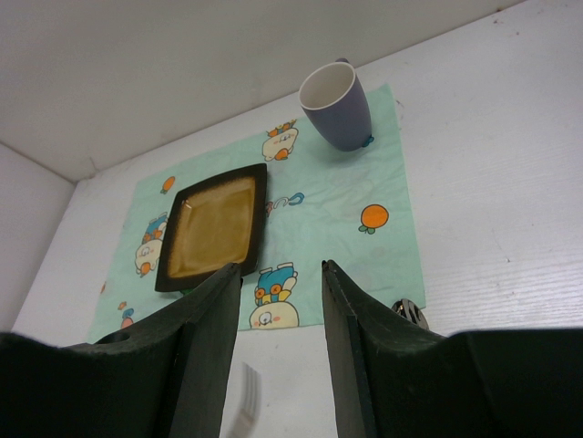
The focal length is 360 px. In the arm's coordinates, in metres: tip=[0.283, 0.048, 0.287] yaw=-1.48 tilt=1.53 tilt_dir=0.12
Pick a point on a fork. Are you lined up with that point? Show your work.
Fork: pixel (246, 420)
Spot straight below the gripper: (425, 392)
Error right in the picture ≈ -0.201 m
Error up in the picture ≈ -0.008 m
Picture right, in the arm's axes = (cos(yaw), sin(yaw)) = (cos(-1.48), sin(-1.48)) = (0.091, -0.996)
Picture up, in the arm's axes = (-sin(yaw), cos(yaw)) = (0.996, 0.091)
Move = error right × picture right + error up × picture up = -0.201 × (0.091, -0.996) + (-0.008) × (0.996, 0.091) = (-0.026, 0.199) m
Goal = tip + move = (0.283, 0.048) + (-0.026, 0.199) = (0.257, 0.247) m
Length of the move = √((-0.026)² + 0.199²) = 0.201 m
Lined up (within 0.02 m)? 0.201 ≥ 0.02, so no
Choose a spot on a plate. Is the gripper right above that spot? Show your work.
Plate: pixel (215, 225)
Spot straight below the gripper: (425, 392)
Error right in the picture ≈ -0.267 m
Error up in the picture ≈ 0.272 m
Picture right, in the arm's axes = (cos(yaw), sin(yaw)) = (cos(-1.48), sin(-1.48)) = (0.091, -0.996)
Picture up, in the arm's axes = (-sin(yaw), cos(yaw)) = (0.996, 0.091)
Move = error right × picture right + error up × picture up = -0.267 × (0.091, -0.996) + 0.272 × (0.996, 0.091) = (0.247, 0.291) m
Goal = tip + move = (0.283, 0.048) + (0.247, 0.291) = (0.530, 0.339) m
Length of the move = √(0.247² + 0.291²) = 0.382 m
Lined up (within 0.02 m)? 0.382 ≥ 0.02, so no
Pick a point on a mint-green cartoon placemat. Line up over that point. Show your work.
Mint-green cartoon placemat: pixel (339, 205)
Spot straight below the gripper: (425, 392)
Error right in the picture ≈ -0.059 m
Error up in the picture ≈ 0.236 m
Picture right, in the arm's axes = (cos(yaw), sin(yaw)) = (cos(-1.48), sin(-1.48)) = (0.091, -0.996)
Picture up, in the arm's axes = (-sin(yaw), cos(yaw)) = (0.996, 0.091)
Move = error right × picture right + error up × picture up = -0.059 × (0.091, -0.996) + 0.236 × (0.996, 0.091) = (0.230, 0.080) m
Goal = tip + move = (0.283, 0.048) + (0.230, 0.080) = (0.513, 0.128) m
Length of the move = √(0.230² + 0.080²) = 0.244 m
Lined up already (within 0.02 m)? 0.244 ≥ 0.02, so no
